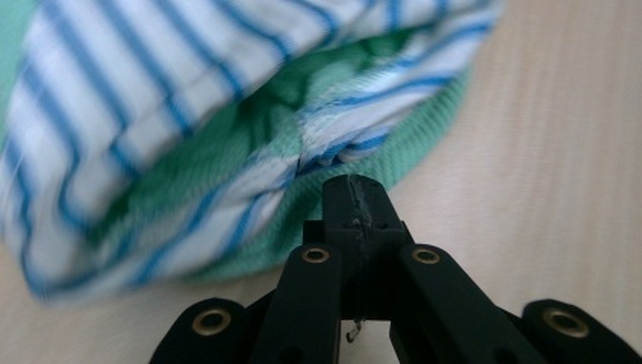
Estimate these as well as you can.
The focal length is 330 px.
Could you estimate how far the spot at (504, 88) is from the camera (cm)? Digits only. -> 13.7
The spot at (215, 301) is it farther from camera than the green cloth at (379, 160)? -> No
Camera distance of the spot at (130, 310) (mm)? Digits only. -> 94
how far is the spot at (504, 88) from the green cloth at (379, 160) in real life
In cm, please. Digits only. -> 7.6
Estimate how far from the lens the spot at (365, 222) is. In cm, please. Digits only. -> 8.0
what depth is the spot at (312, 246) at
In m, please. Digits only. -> 0.074
